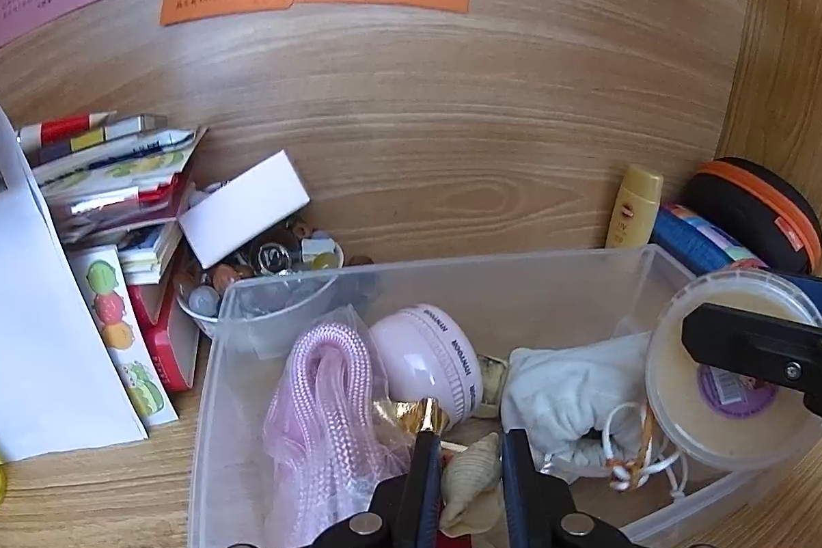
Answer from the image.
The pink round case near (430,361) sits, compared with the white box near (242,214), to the right in the photo.
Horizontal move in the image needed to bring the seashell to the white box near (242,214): left.
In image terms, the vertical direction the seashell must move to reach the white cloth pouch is up.
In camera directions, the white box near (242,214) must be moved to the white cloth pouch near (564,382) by 16.2 cm to the right, 8.4 cm down and 1.4 cm back.
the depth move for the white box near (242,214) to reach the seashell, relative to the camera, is closer
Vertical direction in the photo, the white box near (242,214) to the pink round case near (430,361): down.
